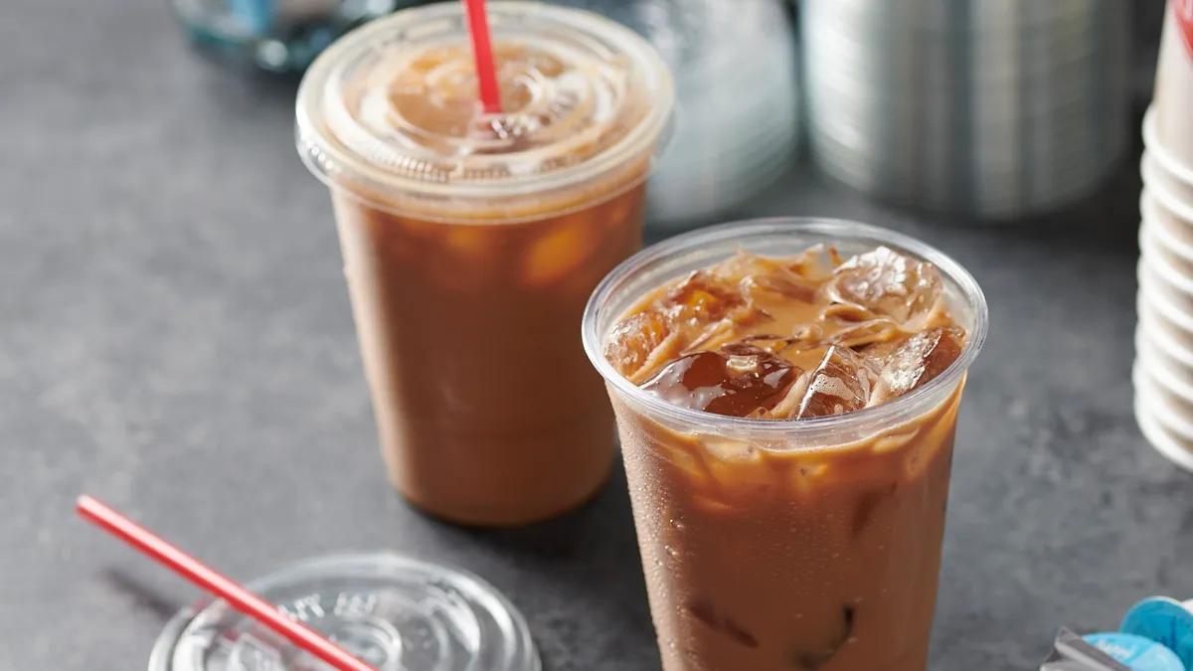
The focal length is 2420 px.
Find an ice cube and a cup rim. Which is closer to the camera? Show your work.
Ice cube: at (724, 381), depth ≈ 53.8 cm
Cup rim: at (760, 231), depth ≈ 59.9 cm
Comparison: 53.8 < 59.9
Closer: ice cube
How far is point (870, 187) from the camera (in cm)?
79.1
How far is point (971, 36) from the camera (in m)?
0.74
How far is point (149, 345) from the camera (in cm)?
75.8
